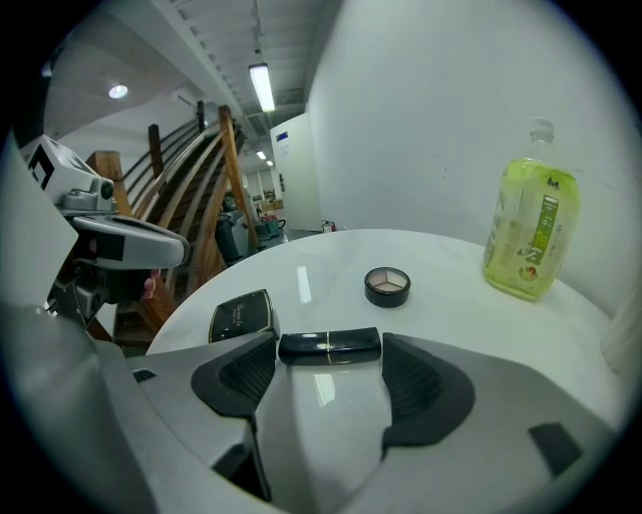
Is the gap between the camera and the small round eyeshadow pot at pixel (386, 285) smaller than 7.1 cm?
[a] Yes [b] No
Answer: b
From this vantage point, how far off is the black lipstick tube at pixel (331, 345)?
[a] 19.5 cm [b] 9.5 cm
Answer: b
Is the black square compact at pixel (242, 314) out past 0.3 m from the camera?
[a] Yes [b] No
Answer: b
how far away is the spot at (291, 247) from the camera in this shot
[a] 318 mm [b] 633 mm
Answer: a
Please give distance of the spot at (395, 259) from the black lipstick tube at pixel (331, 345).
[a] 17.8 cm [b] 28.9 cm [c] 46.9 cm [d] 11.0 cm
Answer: a
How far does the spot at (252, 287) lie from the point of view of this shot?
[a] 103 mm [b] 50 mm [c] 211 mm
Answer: c
